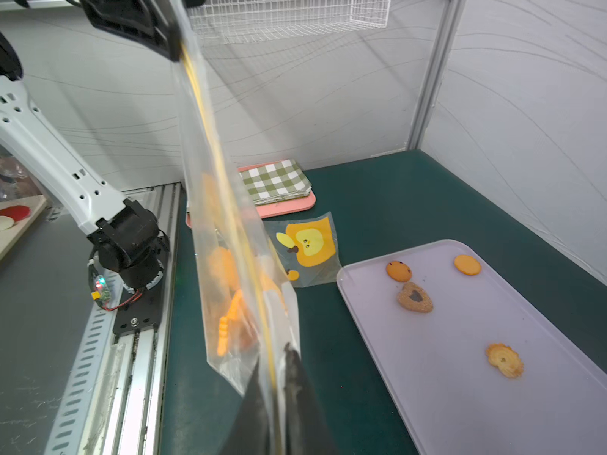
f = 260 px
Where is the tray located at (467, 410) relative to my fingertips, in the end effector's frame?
In the end effector's own frame, reaching the tray located at (467, 410) takes a move of 23.8 centimetres right, 25.2 centimetres down and 12.7 centimetres forward.
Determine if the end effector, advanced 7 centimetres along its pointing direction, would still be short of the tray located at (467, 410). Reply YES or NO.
YES
